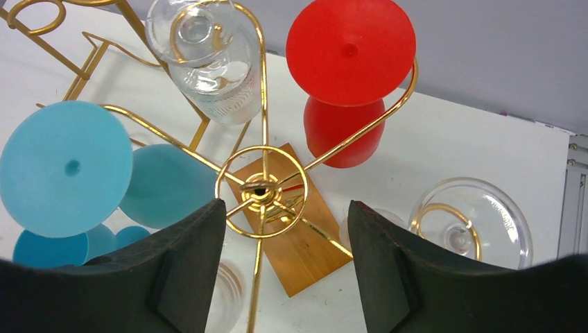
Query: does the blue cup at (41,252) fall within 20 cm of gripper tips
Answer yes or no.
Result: no
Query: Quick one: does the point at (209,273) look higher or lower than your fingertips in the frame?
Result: lower
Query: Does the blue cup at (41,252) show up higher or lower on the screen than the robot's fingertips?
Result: lower
